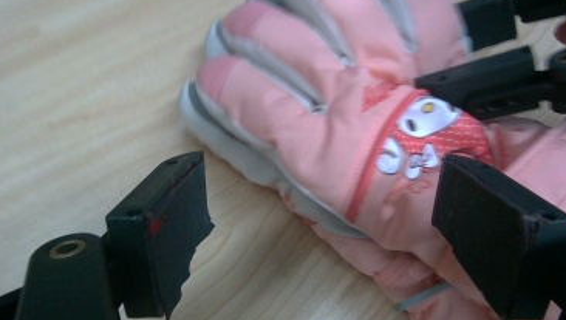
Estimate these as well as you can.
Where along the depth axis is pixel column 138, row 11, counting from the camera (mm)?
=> 201 mm.
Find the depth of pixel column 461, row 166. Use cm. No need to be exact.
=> 8 cm.
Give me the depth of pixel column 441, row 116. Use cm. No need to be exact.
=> 12 cm.
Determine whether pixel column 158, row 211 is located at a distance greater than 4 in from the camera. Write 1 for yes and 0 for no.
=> 0
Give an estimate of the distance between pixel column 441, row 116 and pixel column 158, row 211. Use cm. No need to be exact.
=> 10 cm.
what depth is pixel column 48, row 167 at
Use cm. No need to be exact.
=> 15 cm.
